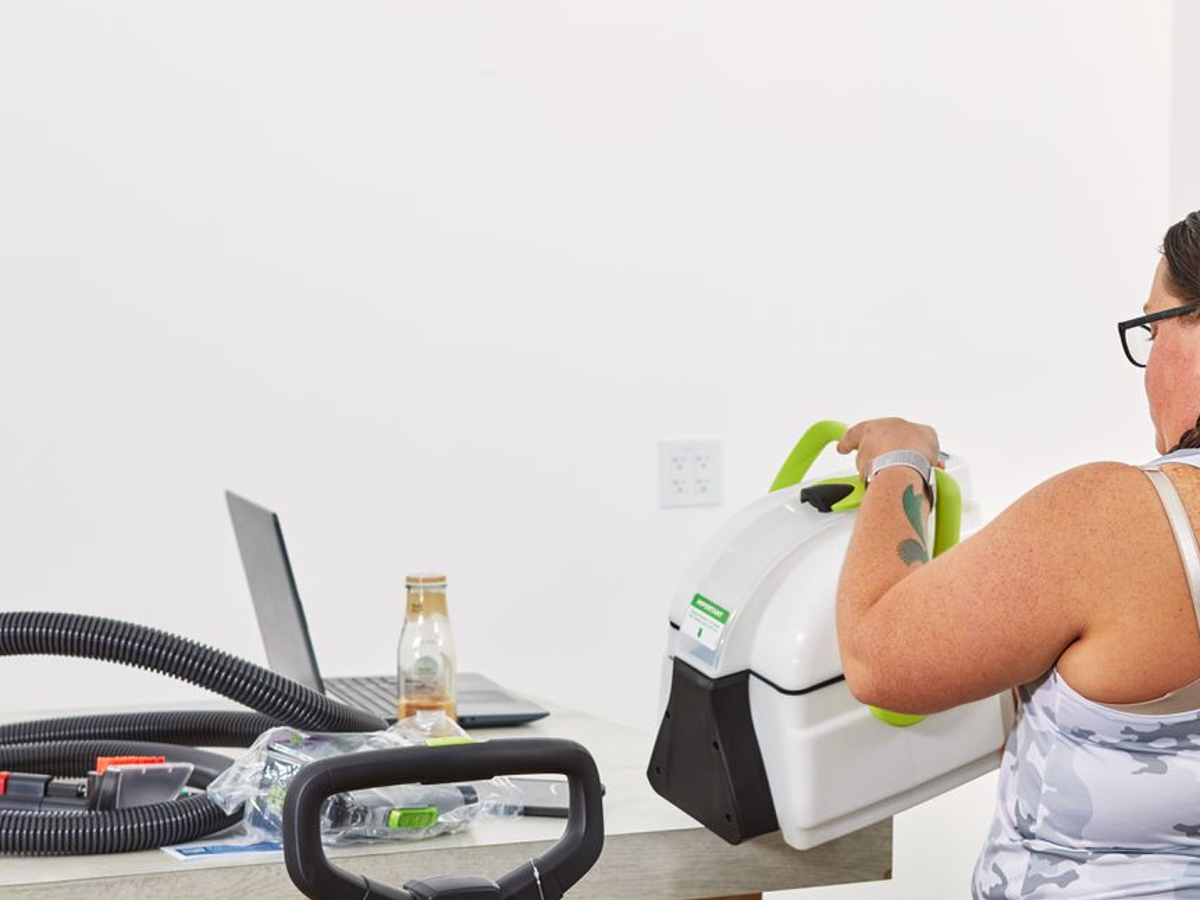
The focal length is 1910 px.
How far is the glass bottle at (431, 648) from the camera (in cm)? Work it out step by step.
Opposite edges: (427, 575), (427, 713)
Actual span ≈ 13.4 cm
Span in pixels = 713 - 575 = 138 px
Depth = focal length × actual span / span in pixels = 1910 × 13.4 / 138 = 185.5 cm
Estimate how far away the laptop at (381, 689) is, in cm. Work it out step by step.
Opposite edges: (226, 492), (539, 720)
Actual span ≈ 42.8 cm
Span in pixels = √((539 - 226)² + (720 - 492)²) = 387 px
Depth = focal length × actual span / span in pixels = 1910 × 42.8 / 387 = 211.2 cm
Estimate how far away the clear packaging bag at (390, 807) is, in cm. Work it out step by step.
Opposite edges: (205, 793), (518, 793)
Actual span ≈ 24.3 cm
Span in pixels = 518 - 205 = 313 px
Depth = focal length × actual span / span in pixels = 1910 × 24.3 / 313 = 148.3 cm
